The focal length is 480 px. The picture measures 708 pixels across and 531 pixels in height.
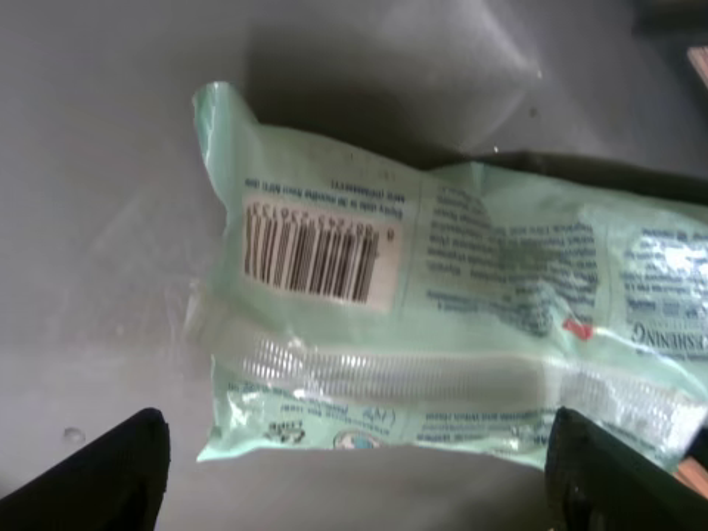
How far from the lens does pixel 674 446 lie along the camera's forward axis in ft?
0.324

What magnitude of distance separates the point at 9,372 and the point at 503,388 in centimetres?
13.8

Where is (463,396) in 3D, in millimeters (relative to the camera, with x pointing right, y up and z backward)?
(22, -26, -94)

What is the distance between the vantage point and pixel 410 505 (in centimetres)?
16.1

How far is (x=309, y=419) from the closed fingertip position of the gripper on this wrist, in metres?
0.008

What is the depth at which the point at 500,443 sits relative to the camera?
0.327ft

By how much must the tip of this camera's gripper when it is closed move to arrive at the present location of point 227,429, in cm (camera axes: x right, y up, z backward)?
(-2.5, -0.1, -0.5)

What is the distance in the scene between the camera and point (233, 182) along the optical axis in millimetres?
84

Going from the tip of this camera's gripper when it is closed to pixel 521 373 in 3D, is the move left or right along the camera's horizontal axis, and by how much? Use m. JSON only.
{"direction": "right", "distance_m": 0.034}

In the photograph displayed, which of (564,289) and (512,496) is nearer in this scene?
(564,289)

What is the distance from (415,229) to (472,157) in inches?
1.29

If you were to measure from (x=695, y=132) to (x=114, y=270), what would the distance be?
0.451 ft

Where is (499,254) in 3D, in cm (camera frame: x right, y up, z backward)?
(2.8, 0.2, -9.3)

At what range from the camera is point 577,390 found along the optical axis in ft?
0.312

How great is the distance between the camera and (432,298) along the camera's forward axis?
8.7 cm

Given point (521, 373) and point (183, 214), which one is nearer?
point (521, 373)

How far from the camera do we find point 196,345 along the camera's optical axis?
13.3 centimetres

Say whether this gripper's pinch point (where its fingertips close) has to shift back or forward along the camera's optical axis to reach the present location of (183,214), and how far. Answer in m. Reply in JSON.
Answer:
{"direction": "forward", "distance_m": 0.021}

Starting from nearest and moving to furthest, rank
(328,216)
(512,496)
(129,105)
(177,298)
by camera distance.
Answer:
1. (328,216)
2. (129,105)
3. (177,298)
4. (512,496)

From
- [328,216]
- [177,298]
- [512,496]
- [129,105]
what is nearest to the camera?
[328,216]

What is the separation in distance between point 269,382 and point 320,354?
0.012m

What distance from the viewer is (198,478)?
158 millimetres

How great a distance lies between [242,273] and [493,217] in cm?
5.0

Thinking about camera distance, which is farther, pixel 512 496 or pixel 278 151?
pixel 512 496

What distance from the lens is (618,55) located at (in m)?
0.094

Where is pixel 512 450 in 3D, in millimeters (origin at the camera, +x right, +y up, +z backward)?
(33, -39, -101)
